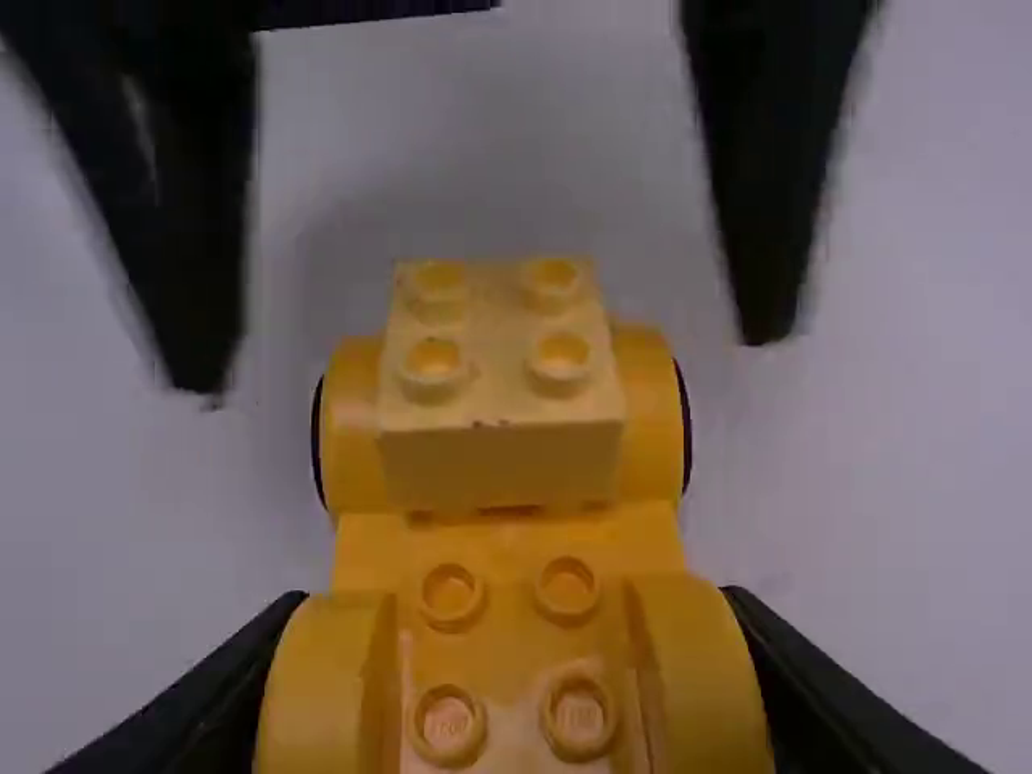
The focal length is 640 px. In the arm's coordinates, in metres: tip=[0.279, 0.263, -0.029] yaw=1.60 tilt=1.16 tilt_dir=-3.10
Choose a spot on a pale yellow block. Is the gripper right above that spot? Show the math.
Pale yellow block: at (502, 460)
Going straight down, the gripper lands at: (522, 626)
Error right in the image ≈ -0.002 m
Error up in the image ≈ 0.014 m
Image right, in the arm's axes = (cos(yaw), sin(yaw)) = (cos(1.60), sin(1.60)) = (-0.029, 1.000)
Image up, in the arm's axes = (-sin(yaw), cos(yaw)) = (-1.000, -0.029)
Move = error right · image right + error up · image up = -0.002 · (-0.029, 1.000) + 0.014 · (-1.000, -0.029) = (-0.014, -0.002) m
Goal = tip + move = (0.279, 0.263) + (-0.014, -0.002) = (0.265, 0.261) m
Length of the move = √((-0.014)² + (-0.002)²) = 0.014 m
Lined up (within 0.02 m)? 0.014 < 0.02, so yes
